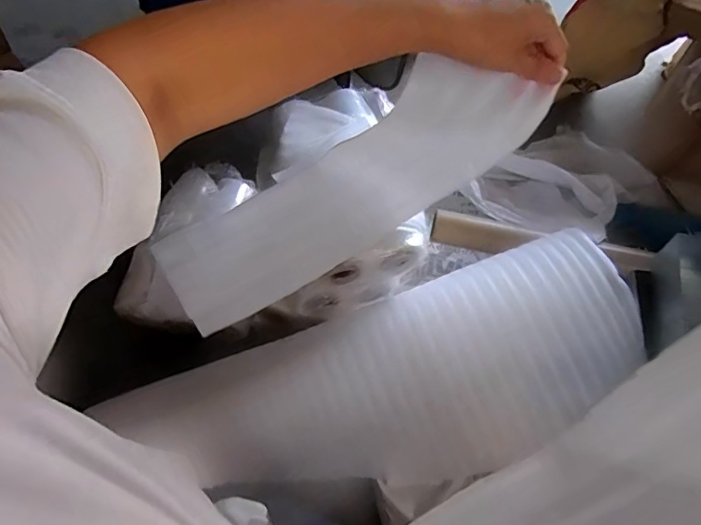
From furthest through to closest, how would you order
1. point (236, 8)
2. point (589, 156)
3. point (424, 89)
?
point (589, 156), point (424, 89), point (236, 8)

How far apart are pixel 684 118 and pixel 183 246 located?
5.167 ft

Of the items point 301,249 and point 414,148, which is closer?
point 414,148

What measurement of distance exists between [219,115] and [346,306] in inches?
35.70

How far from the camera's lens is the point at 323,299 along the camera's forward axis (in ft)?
3.740

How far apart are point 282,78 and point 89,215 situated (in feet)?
0.485

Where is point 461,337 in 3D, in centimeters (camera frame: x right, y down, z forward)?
(24.1, 16.2, 103.1)

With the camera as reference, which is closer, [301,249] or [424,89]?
[424,89]

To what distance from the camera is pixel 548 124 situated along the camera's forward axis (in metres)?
1.968

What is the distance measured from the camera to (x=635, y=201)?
1.458 metres

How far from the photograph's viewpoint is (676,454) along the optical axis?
215mm

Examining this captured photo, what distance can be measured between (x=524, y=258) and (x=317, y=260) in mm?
732

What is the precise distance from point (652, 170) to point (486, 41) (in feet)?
4.865

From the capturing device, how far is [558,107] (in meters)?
1.923

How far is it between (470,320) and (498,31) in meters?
0.769

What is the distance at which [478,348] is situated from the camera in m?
1.006

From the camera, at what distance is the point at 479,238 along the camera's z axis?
4.330ft

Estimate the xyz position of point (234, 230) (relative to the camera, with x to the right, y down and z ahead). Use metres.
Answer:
(-0.119, -0.033, 0.498)

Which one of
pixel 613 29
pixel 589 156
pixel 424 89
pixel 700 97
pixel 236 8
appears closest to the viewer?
pixel 236 8

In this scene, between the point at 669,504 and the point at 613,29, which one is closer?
the point at 669,504

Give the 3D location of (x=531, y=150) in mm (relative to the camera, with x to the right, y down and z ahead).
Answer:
(617, -383, 1616)

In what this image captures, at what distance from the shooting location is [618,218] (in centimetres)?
148.3

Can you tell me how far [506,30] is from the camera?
353 millimetres
